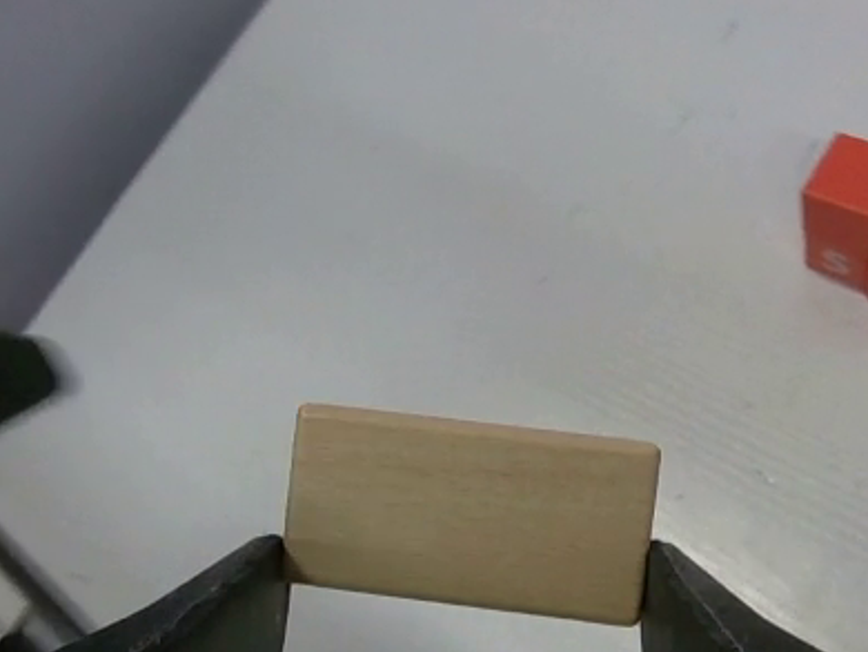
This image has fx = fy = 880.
Would the pale tan wooden block near [419, 508] need a longer hook than the red-orange wooden block near [855, 179] to pull it in to the camera? No.
If the items were listed from top to bottom as they appear in the image, would the red-orange wooden block near [855, 179] come before the pale tan wooden block near [419, 508]? Yes.
If you guide a person facing the camera toward the red-orange wooden block near [855, 179] by clock directions, with 12 straight ahead, is it closer to 9 o'clock or 3 o'clock? 9 o'clock.
If this photo were cropped to just its right half, would most of the red-orange wooden block near [855, 179] survive the crop? Yes.
If the image is revealed gradually from the bottom up, which of the pale tan wooden block near [419, 508] or the red-orange wooden block near [855, 179] appears first? The pale tan wooden block.
If a function returns true when its first argument is farther from the camera, does `check(the red-orange wooden block near [855, 179], the pale tan wooden block near [419, 508])` return true? Yes.
